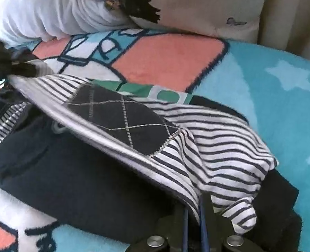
Estimate the camera's range to pixel x=254, y=166. Measure in cm.

Around 12.9 cm

Distance of pixel x=250, y=18 relative to pixel x=112, y=13? Measure in cm.

Around 20.9 cm

How far does the camera sit from pixel x=250, y=18? Measure in cm.

Around 23.7 cm

How far into the scene is pixel x=45, y=187, counting from the camera? Measure in cm.

Around 17.8 cm

From the camera's point of view, is pixel x=112, y=13 more than 10 cm away? (yes/no)

Yes

At what distance from the camera does pixel x=266, y=15 appear? Measure in cm.

Around 22.9 cm

Measured from the camera, is pixel x=124, y=17 farther than pixel x=305, y=185? (yes/no)

Yes

